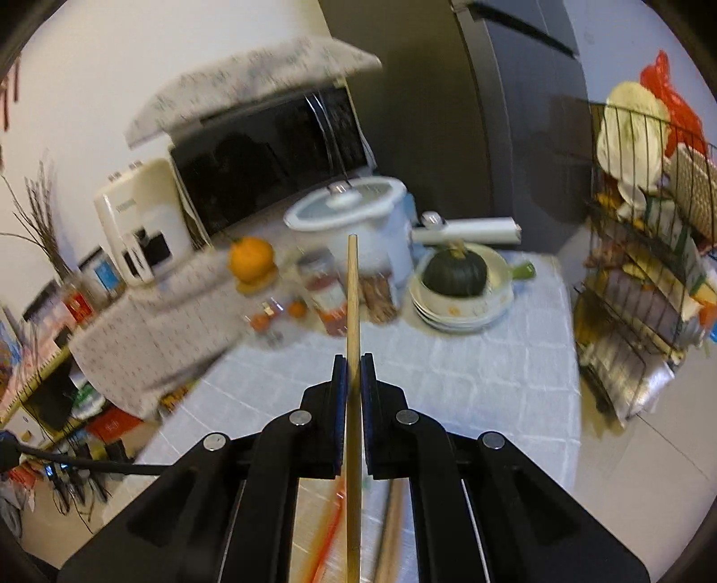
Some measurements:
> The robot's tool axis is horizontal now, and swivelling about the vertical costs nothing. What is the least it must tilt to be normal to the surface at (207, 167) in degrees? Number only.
0
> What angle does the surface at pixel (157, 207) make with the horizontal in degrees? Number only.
87
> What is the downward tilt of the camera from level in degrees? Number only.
35
